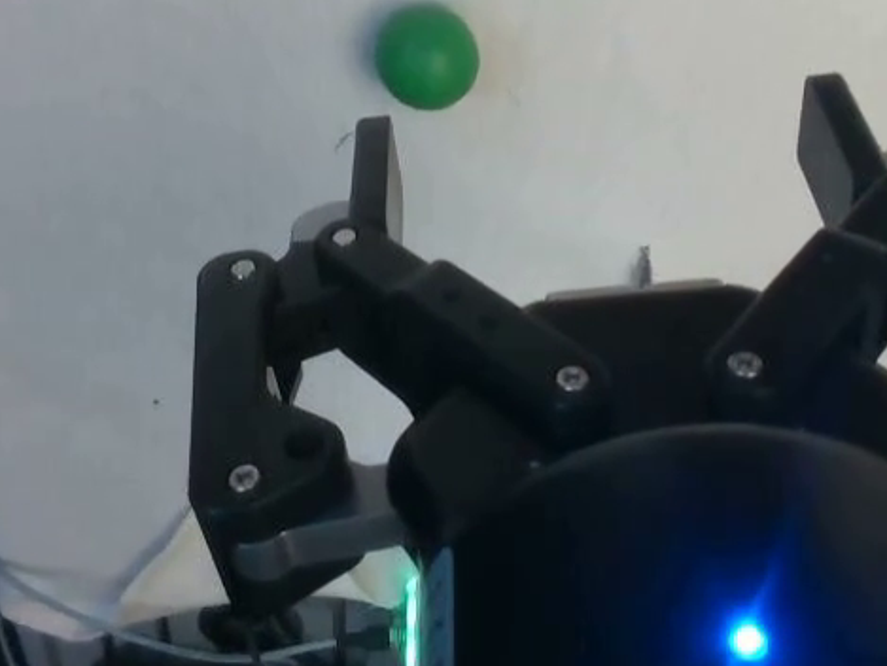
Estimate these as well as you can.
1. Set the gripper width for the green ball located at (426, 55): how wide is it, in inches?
I'd put it at 1.6 in.
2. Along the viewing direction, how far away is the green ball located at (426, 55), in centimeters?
Close to 46.0 cm.
